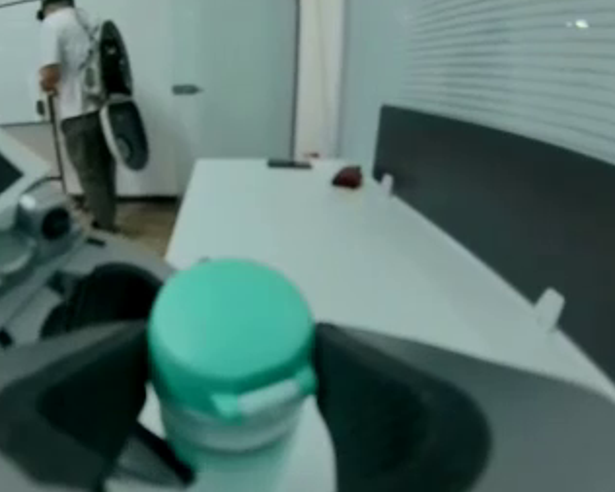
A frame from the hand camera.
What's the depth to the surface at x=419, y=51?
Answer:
0.694m
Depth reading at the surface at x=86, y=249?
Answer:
0.131m
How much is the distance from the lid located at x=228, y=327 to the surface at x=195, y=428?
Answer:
0.036m
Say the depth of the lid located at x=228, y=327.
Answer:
0.086m
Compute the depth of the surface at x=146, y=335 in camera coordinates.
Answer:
0.085m
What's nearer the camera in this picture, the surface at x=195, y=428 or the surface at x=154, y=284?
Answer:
the surface at x=195, y=428
